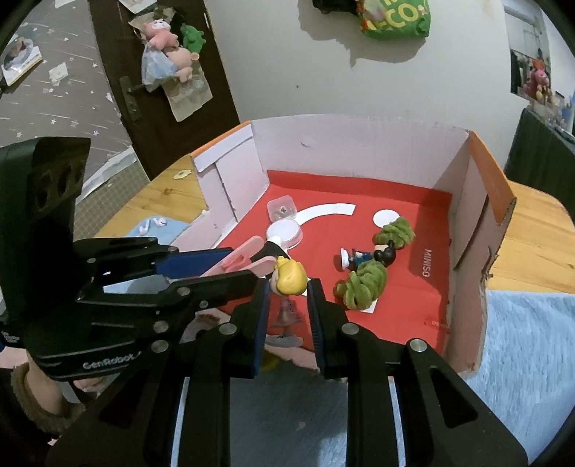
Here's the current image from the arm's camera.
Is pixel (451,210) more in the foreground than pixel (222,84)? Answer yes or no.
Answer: Yes
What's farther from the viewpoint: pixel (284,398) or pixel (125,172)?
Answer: Pixel (125,172)
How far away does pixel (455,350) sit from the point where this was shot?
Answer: Approximately 10.8 cm
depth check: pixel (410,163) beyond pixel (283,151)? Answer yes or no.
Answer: No
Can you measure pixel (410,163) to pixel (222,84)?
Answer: Approximately 154.6 cm
